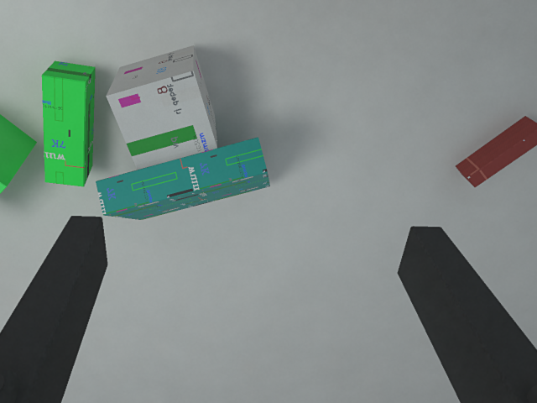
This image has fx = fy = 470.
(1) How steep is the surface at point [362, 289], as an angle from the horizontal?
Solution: about 0 degrees
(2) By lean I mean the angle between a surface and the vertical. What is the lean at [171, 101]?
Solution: about 90 degrees
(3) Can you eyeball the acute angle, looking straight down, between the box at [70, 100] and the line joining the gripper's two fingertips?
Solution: about 82 degrees
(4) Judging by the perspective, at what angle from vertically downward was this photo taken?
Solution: about 33 degrees
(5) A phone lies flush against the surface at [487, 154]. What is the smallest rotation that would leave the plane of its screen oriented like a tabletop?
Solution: about 90 degrees
